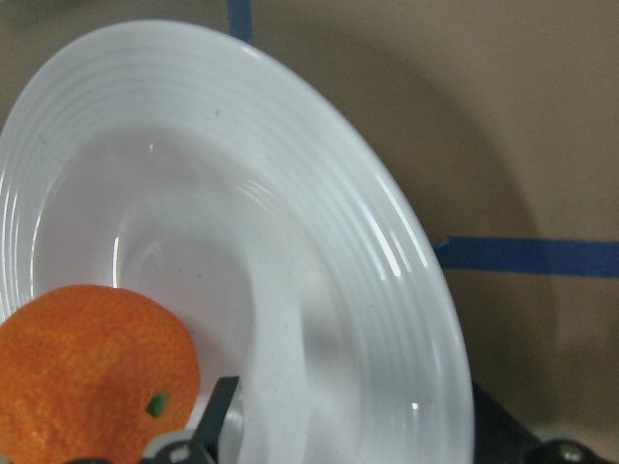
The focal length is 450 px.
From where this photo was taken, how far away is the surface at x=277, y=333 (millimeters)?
About 166 mm
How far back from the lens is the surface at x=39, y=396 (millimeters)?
About 140 mm
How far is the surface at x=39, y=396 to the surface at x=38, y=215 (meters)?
About 0.085 m
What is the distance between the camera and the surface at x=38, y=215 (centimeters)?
About 19.2 cm
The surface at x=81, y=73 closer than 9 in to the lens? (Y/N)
Y
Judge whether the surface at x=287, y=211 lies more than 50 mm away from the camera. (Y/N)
Y
